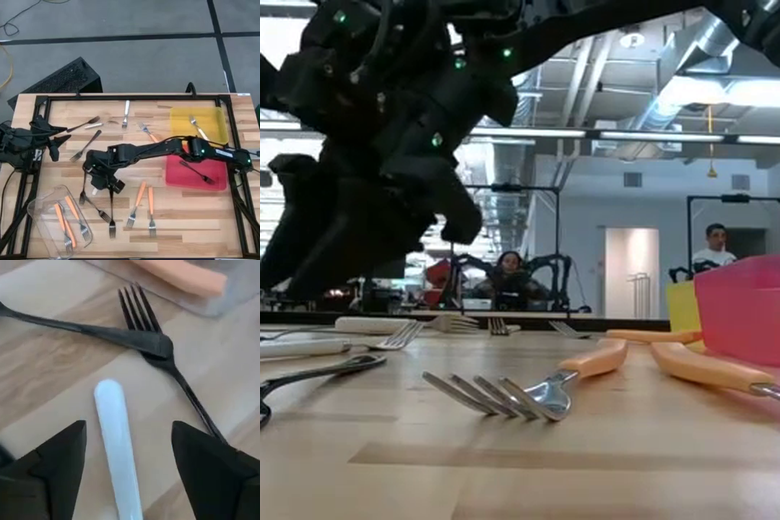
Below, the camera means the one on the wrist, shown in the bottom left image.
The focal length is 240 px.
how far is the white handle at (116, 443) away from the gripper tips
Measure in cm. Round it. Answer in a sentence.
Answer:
That's about 3cm.
